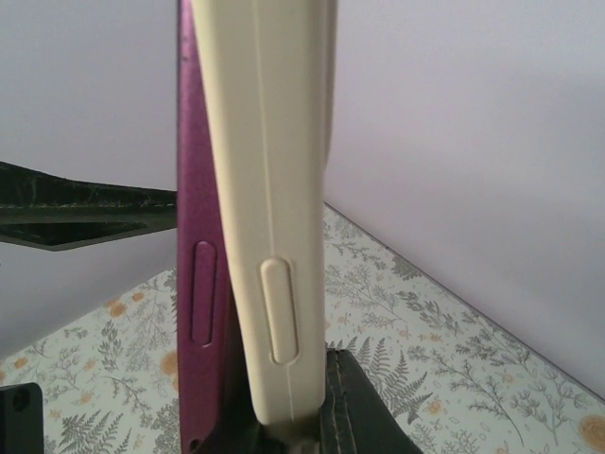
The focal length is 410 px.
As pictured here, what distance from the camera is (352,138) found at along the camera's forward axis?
0.629m

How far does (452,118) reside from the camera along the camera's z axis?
441mm

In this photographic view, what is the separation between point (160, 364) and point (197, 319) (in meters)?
0.593

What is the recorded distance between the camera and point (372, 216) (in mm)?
691

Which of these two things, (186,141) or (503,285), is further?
(503,285)

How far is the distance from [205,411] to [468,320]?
54.9 cm

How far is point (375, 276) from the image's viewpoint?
64.2 centimetres

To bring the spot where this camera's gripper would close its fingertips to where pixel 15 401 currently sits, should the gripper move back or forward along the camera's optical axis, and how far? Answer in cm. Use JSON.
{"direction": "forward", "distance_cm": 4.5}

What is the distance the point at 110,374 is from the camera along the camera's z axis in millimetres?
594

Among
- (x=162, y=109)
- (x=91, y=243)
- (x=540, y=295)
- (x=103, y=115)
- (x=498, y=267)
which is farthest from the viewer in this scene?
(x=162, y=109)

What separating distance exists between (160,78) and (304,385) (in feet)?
2.251

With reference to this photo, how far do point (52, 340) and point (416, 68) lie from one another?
692mm

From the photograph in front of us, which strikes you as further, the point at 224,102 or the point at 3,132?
the point at 3,132

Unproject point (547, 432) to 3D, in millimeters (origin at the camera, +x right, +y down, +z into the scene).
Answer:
(260, 218, 428)

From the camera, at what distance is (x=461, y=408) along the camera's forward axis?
0.463 metres

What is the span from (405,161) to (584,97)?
0.246m

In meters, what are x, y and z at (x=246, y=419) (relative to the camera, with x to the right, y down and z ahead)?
(-0.009, 0.030, 0.063)

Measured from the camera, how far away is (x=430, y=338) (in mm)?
540

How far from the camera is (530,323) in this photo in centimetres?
49.1

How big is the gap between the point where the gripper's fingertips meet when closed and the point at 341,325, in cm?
50.2

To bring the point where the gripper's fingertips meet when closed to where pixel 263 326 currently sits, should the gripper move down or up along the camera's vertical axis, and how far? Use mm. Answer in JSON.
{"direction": "up", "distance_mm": 22}

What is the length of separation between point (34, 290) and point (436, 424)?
2.223ft

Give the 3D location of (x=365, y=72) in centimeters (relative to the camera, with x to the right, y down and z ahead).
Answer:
(8.1, -20.0, 52.6)

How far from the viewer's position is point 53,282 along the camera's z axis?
0.711 metres

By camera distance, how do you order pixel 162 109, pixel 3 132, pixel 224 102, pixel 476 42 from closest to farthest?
1. pixel 224 102
2. pixel 476 42
3. pixel 3 132
4. pixel 162 109

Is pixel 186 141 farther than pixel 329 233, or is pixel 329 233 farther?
pixel 329 233

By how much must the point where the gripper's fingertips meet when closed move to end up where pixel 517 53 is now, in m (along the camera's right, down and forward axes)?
(0.181, -0.181, 0.249)
